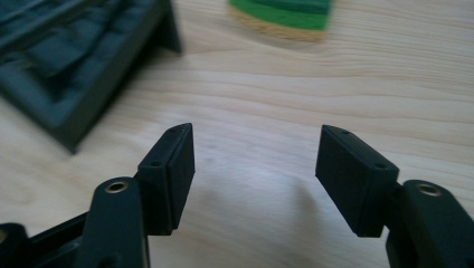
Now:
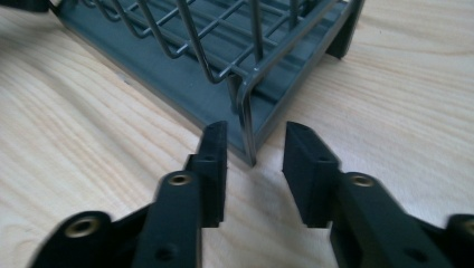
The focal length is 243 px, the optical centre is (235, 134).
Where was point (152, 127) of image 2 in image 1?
out of view
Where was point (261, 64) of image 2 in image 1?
moved
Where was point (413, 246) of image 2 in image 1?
on the gripper
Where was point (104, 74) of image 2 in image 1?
out of view
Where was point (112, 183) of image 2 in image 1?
out of view
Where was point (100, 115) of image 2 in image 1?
out of view
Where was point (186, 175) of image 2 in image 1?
on the gripper
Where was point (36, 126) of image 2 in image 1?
out of view
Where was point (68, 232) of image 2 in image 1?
on the gripper
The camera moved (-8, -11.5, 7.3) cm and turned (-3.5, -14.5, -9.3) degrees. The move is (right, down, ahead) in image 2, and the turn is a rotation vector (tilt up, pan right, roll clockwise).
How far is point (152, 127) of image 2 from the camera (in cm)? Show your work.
Match in image 1: out of view, so can't triangulate
Depth ≈ 14.9 cm
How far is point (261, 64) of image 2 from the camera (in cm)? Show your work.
Match in image 1: it moved, so can't triangulate
Depth ≈ 6.6 cm
